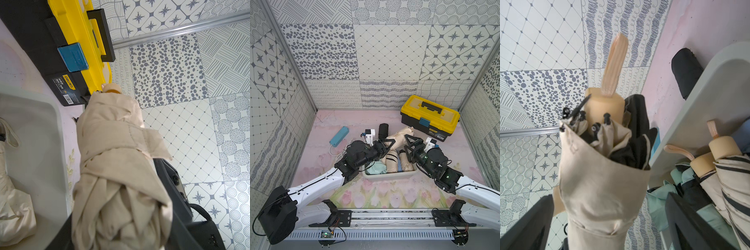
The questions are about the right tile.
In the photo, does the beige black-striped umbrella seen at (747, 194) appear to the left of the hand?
No.

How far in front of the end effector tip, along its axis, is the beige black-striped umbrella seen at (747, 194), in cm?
3.0

